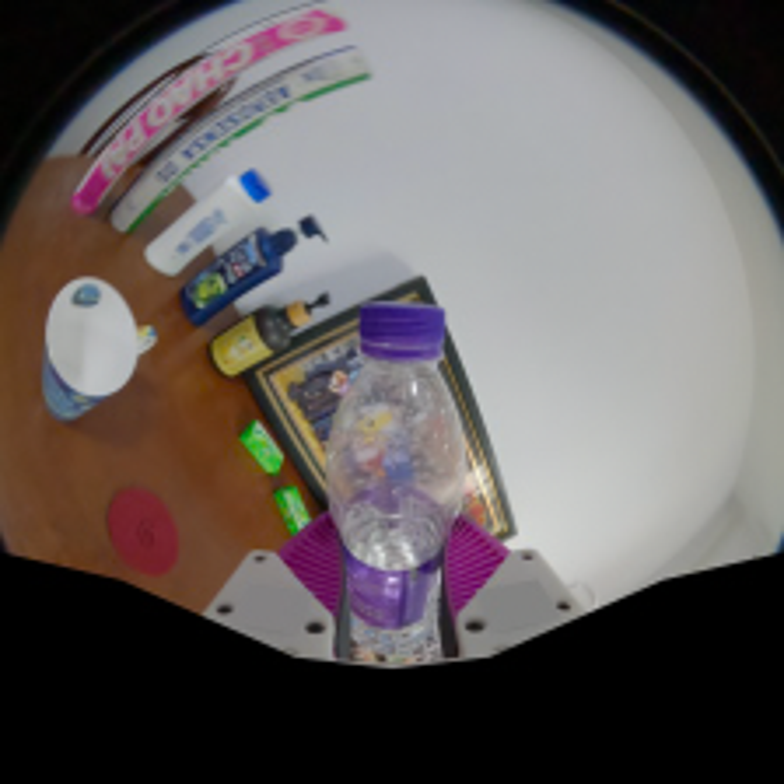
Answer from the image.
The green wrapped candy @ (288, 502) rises 2.5 cm from the table.
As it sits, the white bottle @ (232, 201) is 19.3 cm tall.
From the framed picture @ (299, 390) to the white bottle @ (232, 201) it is 32.2 cm.
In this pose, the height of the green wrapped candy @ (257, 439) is 2.5 cm.
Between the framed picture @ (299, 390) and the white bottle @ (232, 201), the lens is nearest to the white bottle.
